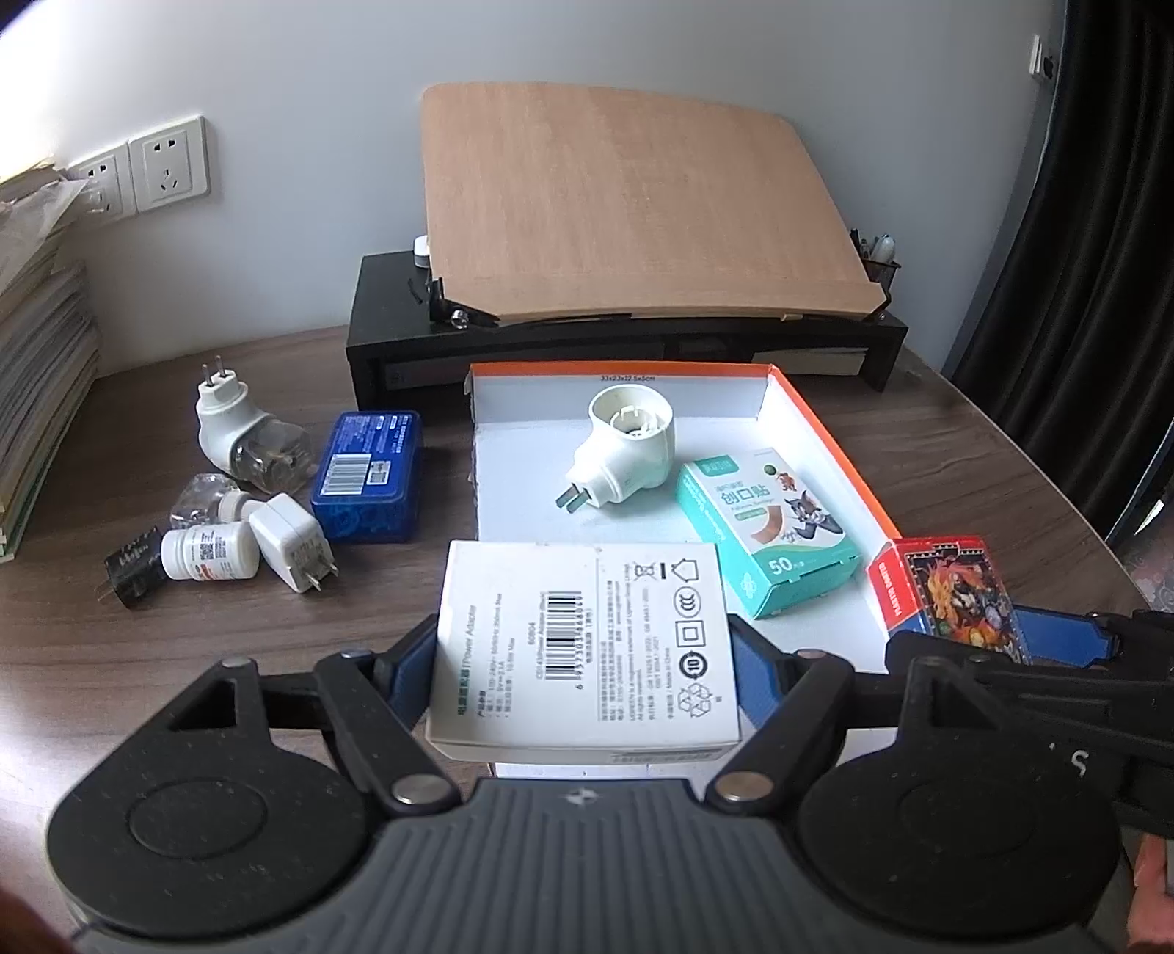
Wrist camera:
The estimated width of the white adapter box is 72mm.
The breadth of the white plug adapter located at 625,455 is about 54mm.
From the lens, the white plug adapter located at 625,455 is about 309mm away.
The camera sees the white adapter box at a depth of 128mm.
